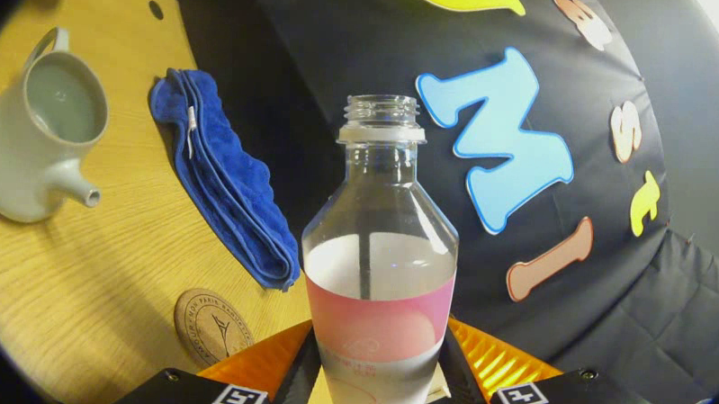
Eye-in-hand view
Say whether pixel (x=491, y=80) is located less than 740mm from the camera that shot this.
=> Yes.
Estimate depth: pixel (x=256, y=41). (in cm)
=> 42.4
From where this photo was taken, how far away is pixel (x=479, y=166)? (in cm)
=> 50.7
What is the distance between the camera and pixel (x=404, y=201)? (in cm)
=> 9.7
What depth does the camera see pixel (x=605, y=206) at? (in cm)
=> 57.1
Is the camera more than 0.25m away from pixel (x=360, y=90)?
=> Yes.
